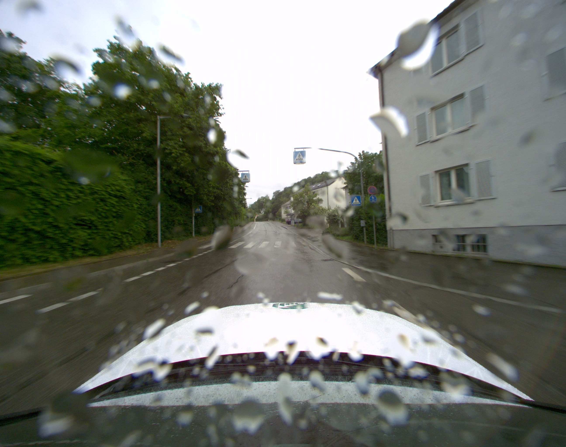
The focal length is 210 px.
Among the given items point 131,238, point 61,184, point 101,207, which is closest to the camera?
point 61,184

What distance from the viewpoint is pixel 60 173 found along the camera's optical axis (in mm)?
8107

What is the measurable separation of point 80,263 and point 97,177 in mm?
3711

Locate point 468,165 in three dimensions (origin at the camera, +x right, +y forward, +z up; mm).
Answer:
(6968, 8119, 2151)

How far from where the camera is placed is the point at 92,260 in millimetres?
8266

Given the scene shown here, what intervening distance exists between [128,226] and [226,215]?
16357 millimetres

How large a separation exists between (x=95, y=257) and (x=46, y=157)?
385 centimetres

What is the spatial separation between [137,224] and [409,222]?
44.5 ft

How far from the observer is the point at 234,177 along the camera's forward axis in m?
17.6

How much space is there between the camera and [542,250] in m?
6.54

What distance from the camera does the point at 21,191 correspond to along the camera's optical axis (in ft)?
21.4

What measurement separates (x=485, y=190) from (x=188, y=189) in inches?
728

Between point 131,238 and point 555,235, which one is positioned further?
point 131,238

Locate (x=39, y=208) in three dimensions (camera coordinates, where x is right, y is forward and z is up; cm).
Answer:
(-799, 685, 45)

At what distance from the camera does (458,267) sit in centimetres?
649

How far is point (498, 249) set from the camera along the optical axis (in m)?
7.38

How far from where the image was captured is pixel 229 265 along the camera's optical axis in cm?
781

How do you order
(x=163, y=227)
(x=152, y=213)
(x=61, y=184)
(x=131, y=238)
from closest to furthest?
(x=61, y=184) → (x=131, y=238) → (x=152, y=213) → (x=163, y=227)

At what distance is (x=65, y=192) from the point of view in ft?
25.0

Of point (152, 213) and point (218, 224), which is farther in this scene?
point (218, 224)

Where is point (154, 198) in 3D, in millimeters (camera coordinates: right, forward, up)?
(-8128, 13035, 1458)

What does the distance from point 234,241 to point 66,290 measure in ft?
42.0
